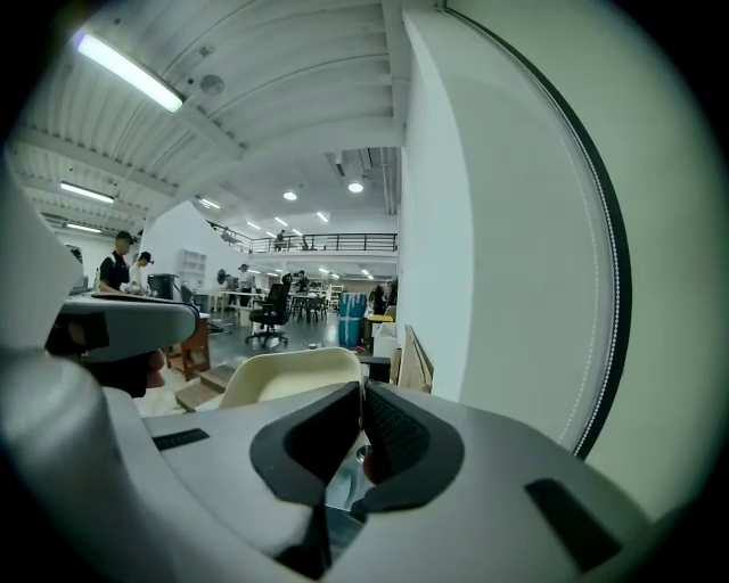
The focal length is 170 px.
Operator: Quick sanity check: the point at <369, 333> more than 6 m out from the camera?
Robot: No
Operator: How far into the scene is the point at <360, 284>, counting from the camera (meters)? Leave out the unit.
Robot: 4.88
Operator: At what distance from the camera does the point at <491, 239> appear (meters)? Leave out the unit.
Robot: 0.13
Operator: which one closer to camera, the point at <464, 387> or the point at <378, 322>?
Robot: point at <464, 387>
Operator: depth from camera for the point at <267, 334>
Measure in meters. Leave out the unit.
Robot: 2.68
Operator: Report the depth value at the point at <262, 347>. Measure in meters. Leave out the unit.
Robot: 2.42
